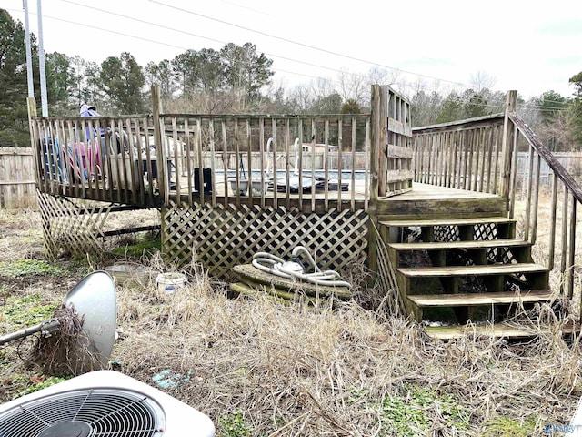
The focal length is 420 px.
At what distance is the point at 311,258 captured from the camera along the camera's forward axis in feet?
14.2

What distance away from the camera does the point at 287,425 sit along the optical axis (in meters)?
2.11

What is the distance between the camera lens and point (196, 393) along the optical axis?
8.51ft

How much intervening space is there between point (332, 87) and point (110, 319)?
29346mm

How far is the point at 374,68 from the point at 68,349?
33.0 m

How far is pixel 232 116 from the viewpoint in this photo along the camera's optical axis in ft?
15.4

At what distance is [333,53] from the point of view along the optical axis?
3080 cm

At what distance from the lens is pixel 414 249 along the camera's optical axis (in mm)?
4035

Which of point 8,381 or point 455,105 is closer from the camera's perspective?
point 8,381

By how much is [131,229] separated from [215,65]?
20.3 meters

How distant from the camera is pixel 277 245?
4855 mm

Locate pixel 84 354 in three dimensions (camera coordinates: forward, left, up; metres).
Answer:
(2.64, 1.29, -0.85)

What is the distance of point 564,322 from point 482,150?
310 cm

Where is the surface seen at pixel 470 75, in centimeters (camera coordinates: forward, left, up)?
(3462, -1471, 1173)

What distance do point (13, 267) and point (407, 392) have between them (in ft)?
18.5

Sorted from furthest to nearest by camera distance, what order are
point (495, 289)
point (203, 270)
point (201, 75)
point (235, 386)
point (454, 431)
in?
point (201, 75) → point (203, 270) → point (495, 289) → point (235, 386) → point (454, 431)

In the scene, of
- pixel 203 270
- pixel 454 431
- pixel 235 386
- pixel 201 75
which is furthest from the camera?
pixel 201 75

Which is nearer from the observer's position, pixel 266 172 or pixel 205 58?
pixel 266 172

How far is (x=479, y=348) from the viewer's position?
3.17m

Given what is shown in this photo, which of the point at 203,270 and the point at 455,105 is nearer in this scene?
the point at 203,270

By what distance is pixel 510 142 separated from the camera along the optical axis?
4.59 meters

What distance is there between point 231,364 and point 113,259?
3644mm

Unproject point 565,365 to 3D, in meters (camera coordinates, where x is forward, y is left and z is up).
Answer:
(2.70, -1.75, -0.94)
